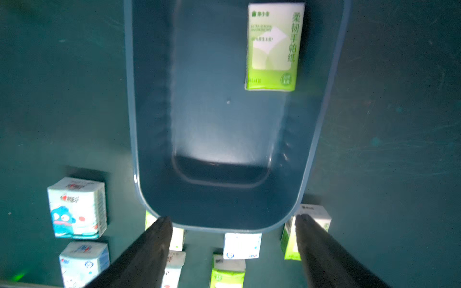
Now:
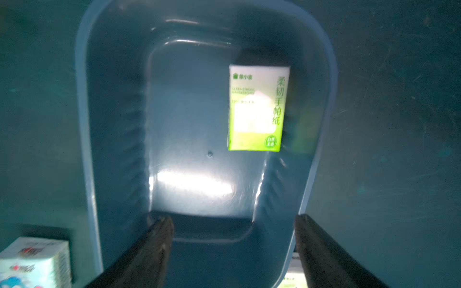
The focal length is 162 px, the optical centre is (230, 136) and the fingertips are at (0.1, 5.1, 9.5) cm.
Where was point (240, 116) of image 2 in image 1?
[258, 53]
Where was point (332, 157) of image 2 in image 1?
[346, 105]
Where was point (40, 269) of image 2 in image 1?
[83, 201]
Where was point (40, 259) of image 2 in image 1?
[83, 192]
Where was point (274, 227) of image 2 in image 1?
[287, 175]
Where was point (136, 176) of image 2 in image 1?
[162, 119]
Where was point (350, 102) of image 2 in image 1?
[364, 48]
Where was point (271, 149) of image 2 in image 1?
[287, 88]
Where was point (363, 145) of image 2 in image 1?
[377, 93]
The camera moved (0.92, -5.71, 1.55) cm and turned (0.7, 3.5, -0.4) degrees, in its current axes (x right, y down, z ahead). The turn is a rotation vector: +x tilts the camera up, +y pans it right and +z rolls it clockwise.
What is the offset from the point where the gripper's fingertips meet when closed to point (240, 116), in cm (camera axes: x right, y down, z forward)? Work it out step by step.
Match in image 1: (258, 53)
Lens distortion: small, but non-square pixels can throw off triangulation
Depth ≈ 14.8 cm
Right of the camera ≈ 1.0 cm
Down from the camera ≈ -1.7 cm
Offset = (right, down, depth) - fingertips = (1.0, -1.7, 14.8) - (0.1, 5.1, 9.5) = (0.9, -6.8, 5.3) cm
Between the fingers? no
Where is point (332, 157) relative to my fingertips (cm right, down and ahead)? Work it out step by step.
Match in image 1: (346, 105)
Lens distortion: small, but non-square pixels can throw off triangulation
Depth ≈ 20.1 cm
Right of the camera ≈ 12.7 cm
Down from the camera ≈ 2.4 cm
Offset = (right, down, depth) - fingertips = (12.7, 2.4, 20.1) - (0.1, 5.1, 9.5) = (12.6, -2.7, 10.6) cm
Between the fingers? no
